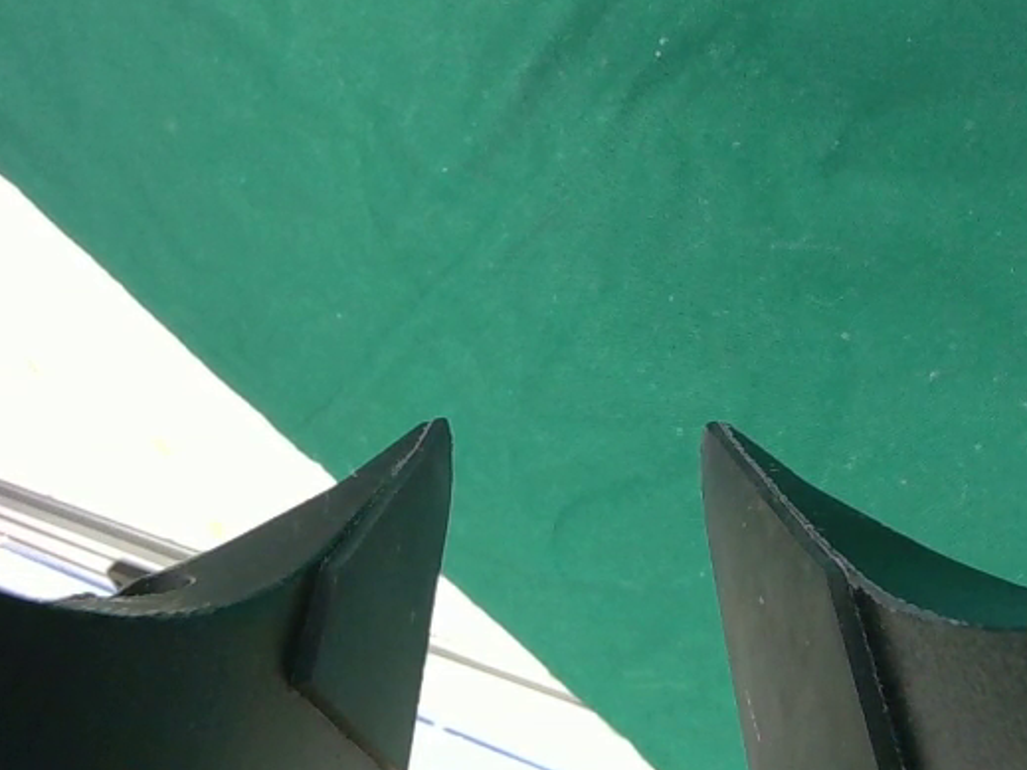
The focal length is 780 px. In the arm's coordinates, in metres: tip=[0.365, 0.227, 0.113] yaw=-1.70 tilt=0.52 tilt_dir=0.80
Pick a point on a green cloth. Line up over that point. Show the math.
Green cloth: at (580, 159)
Spot straight below the gripper: (721, 238)
Error right in the picture: about -0.045 m
Error up in the picture: about 0.017 m
Picture right, in the arm's axes = (cos(yaw), sin(yaw)) = (cos(-1.70), sin(-1.70)) = (-0.129, -0.992)
Picture up, in the arm's axes = (-sin(yaw), cos(yaw)) = (0.992, -0.129)
Move = error right * picture right + error up * picture up = -0.045 * (-0.129, -0.992) + 0.017 * (0.992, -0.129) = (0.023, 0.042) m
New position = tip + move = (0.365, 0.227) + (0.023, 0.042) = (0.388, 0.269) m
Length of the move = sqrt(0.023^2 + 0.042^2) = 0.048 m
Lined up already (within 0.02 m)? 0.048 >= 0.02, so no
